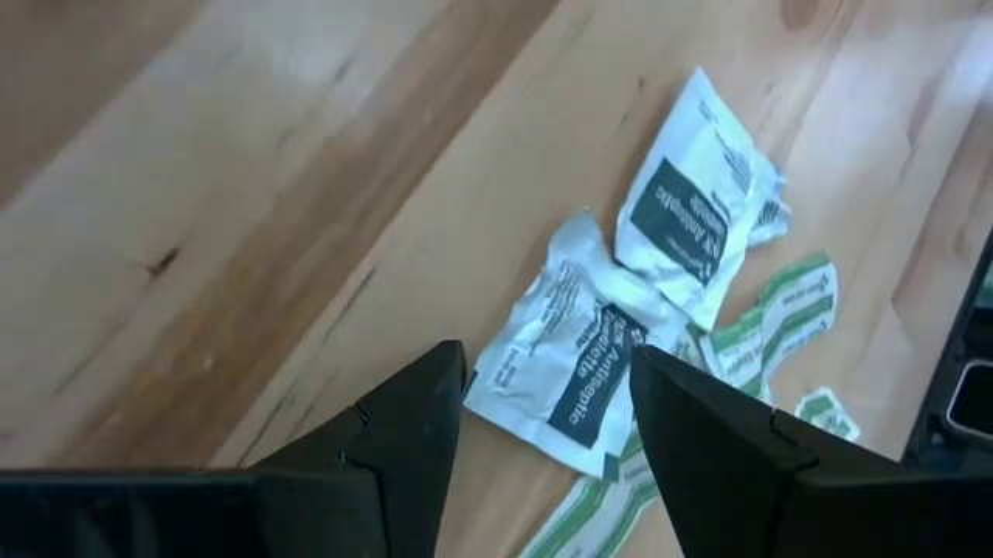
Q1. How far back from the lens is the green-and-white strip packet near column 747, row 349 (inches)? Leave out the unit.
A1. 6.4

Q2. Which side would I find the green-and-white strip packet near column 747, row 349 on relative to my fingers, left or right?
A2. right

